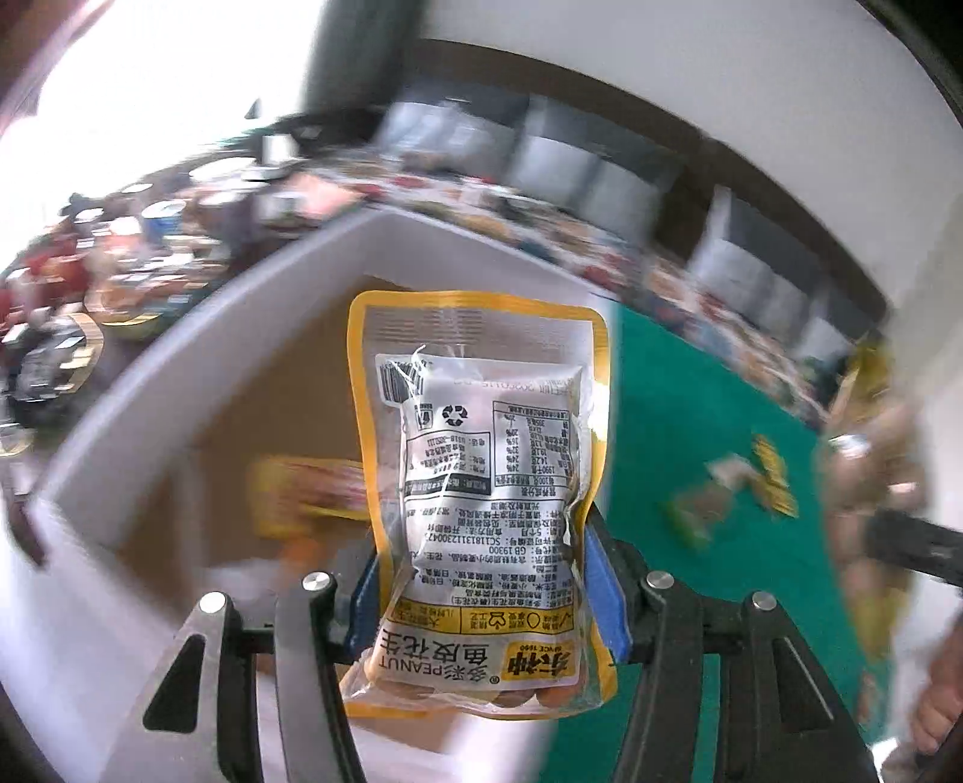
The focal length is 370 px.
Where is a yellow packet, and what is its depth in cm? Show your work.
Location: (483, 395)
Endpoints: (368, 502), (589, 507)
Apparent size = √((589 − 368)² + (507 − 502)²) = 221 px
Real size ≈ 6.3 cm
Distance from the camera = focal length × real size ÷ apparent size = 370 × 6.3 ÷ 221 = 10.5 cm
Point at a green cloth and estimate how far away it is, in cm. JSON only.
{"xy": [687, 411], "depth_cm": 49.3}
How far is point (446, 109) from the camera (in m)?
1.018
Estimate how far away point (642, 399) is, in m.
0.476
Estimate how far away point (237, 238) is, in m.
0.529
